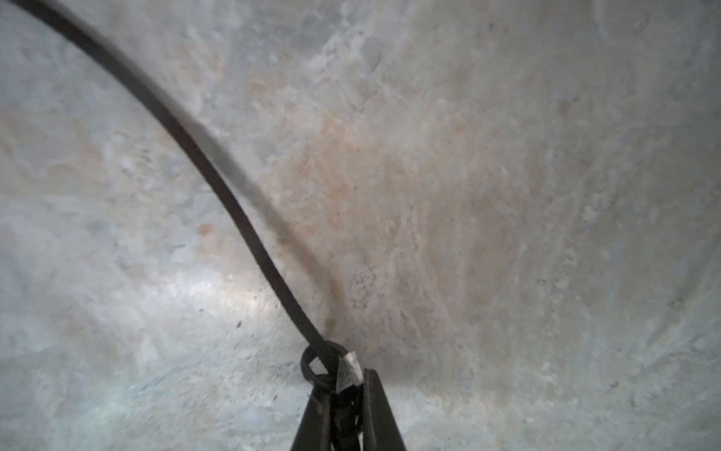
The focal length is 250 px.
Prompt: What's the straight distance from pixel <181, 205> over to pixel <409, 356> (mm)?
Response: 99

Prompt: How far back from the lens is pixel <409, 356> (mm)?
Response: 103

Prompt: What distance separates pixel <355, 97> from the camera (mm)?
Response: 78

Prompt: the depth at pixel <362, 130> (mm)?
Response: 81

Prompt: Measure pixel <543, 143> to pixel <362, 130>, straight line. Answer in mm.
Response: 60

